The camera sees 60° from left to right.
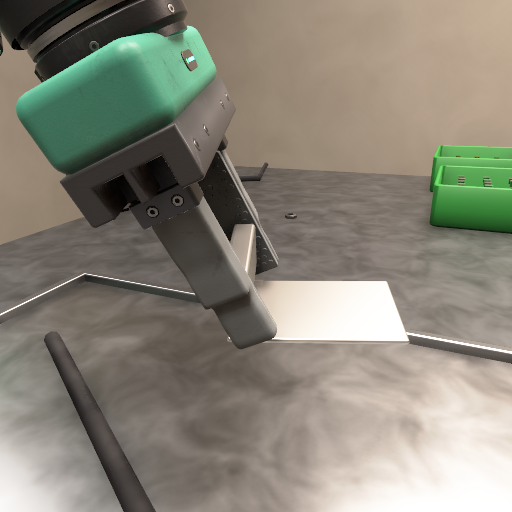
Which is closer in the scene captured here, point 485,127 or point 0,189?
point 0,189

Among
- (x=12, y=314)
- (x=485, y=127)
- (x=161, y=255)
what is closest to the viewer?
(x=12, y=314)

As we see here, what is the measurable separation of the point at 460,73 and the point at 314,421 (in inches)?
100.97

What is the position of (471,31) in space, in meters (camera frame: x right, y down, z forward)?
(1.131, -1.178, 2.302)

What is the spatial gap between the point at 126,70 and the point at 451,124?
2702mm

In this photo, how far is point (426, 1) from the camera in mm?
2339

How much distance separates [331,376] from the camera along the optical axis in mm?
387

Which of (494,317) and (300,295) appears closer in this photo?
(300,295)

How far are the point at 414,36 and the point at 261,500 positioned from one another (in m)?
2.681

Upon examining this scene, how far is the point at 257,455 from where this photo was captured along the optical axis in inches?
11.96

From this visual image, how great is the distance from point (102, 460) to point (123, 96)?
0.258 meters

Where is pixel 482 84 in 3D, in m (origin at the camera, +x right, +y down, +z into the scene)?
(1.217, -0.922, 2.358)

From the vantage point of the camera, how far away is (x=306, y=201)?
109.8 centimetres

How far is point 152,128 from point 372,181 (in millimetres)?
1265

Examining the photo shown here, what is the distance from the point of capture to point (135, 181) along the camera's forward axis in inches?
5.77

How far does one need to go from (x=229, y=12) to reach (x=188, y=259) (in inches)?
119.17

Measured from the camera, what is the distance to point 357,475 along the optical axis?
0.940 ft

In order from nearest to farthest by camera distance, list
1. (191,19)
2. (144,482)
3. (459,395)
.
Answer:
(144,482), (459,395), (191,19)

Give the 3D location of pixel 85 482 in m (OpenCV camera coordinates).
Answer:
(-0.111, 0.147, 0.285)

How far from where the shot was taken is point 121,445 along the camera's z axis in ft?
1.032

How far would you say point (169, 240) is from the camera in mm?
173

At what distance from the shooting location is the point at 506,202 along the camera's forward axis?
80.6 centimetres
